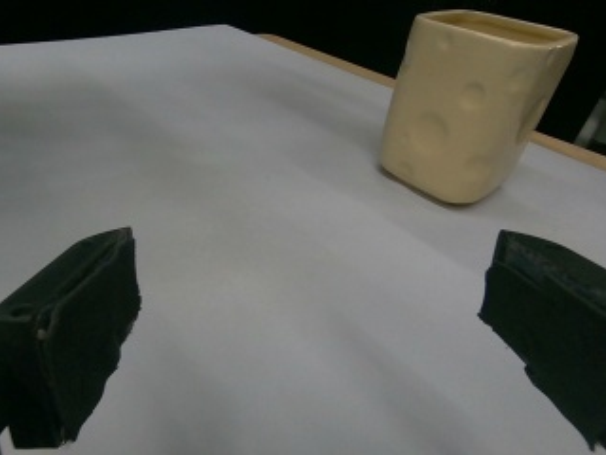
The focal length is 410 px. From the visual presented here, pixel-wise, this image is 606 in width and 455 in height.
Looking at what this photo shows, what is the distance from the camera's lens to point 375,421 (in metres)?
0.164

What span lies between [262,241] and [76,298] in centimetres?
17.5

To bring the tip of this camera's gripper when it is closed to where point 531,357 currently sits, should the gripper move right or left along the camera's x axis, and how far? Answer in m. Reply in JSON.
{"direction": "right", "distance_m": 0.043}

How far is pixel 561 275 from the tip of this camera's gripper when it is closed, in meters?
0.059

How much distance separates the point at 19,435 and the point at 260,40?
62.1 cm

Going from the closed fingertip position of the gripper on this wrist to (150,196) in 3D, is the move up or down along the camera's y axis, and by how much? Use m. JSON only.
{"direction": "up", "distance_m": 0.027}

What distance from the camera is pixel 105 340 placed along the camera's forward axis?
76mm

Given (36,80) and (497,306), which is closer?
(497,306)

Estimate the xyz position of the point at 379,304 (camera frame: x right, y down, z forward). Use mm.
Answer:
(39, 39, 215)

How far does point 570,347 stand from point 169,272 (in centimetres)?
18.0

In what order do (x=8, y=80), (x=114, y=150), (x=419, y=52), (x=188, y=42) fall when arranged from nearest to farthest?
(x=419, y=52) < (x=114, y=150) < (x=8, y=80) < (x=188, y=42)

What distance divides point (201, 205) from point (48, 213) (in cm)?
9.1

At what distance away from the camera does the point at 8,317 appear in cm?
5.8

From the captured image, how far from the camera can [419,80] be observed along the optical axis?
271 millimetres

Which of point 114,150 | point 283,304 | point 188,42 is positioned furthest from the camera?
point 188,42

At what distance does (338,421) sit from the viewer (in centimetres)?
16.1

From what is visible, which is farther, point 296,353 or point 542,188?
point 542,188

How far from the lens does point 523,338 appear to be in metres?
0.081

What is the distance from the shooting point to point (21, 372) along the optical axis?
59mm

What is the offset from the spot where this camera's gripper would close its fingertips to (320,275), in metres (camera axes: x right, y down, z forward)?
(0.010, 0.020, 0.113)

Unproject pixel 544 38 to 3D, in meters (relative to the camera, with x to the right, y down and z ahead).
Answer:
(0.157, -0.123, 0.281)

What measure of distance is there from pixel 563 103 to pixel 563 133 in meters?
0.113

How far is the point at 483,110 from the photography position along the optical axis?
25.3 centimetres

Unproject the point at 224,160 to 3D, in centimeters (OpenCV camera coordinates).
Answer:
(-6.1, -5.1, 31.2)

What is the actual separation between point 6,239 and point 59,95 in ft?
0.696

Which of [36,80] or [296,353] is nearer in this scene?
[296,353]

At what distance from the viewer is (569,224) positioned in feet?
0.996
